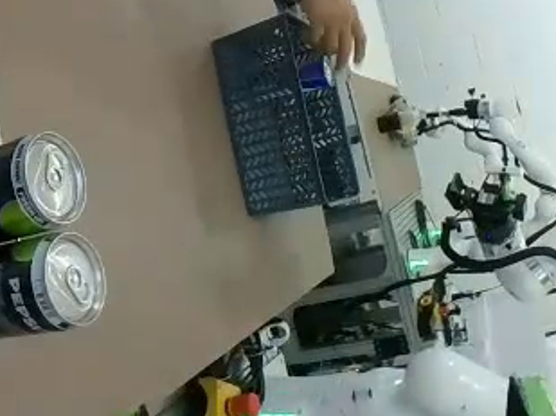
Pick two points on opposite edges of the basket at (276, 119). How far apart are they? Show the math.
Physical span: about 28.4 cm
Opposite edges: (268, 19), (310, 205)
Span in the image = sqrt((310 - 268)^2 + (205 - 19)^2) = 191 px
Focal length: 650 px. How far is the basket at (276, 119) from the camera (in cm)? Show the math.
Depth = focal length * physical span / span in the image = 650 * 28.4 / 191 = 96.6 cm
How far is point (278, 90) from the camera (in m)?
0.947
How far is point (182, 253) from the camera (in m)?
0.771
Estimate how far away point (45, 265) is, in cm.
33.9
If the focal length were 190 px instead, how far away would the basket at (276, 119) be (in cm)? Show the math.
Depth = focal length * physical span / span in the image = 190 * 28.4 / 191 = 28.3 cm
